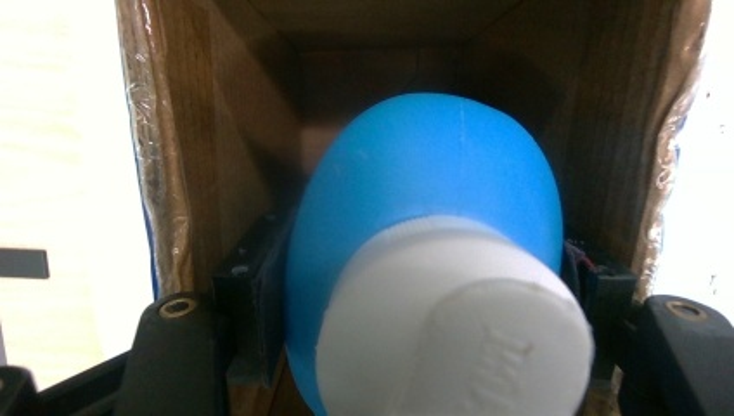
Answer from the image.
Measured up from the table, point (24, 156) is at 0 millimeters.
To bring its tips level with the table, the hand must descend 132 millimeters.
